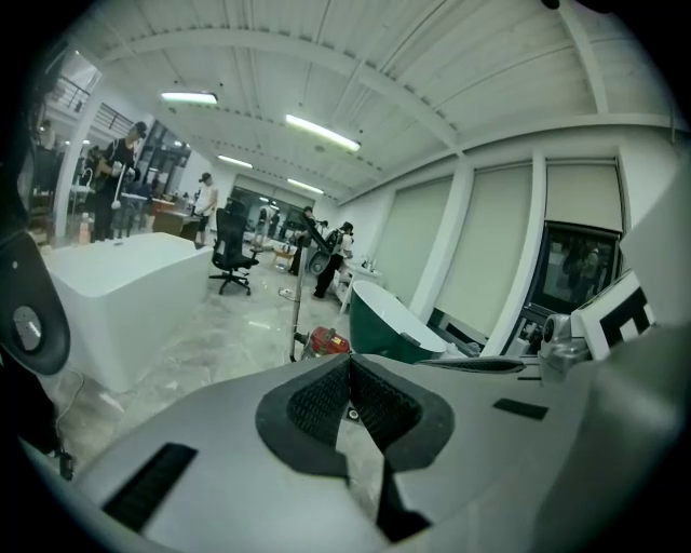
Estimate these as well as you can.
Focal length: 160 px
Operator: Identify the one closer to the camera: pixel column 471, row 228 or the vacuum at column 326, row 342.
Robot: vacuum at column 326, row 342
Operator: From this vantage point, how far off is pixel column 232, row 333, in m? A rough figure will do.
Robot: 1.2
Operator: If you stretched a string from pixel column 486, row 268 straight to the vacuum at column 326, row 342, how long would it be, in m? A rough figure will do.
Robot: 1.7
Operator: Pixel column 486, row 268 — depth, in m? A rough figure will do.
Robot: 1.4
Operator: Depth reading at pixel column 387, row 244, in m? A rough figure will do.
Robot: 3.1
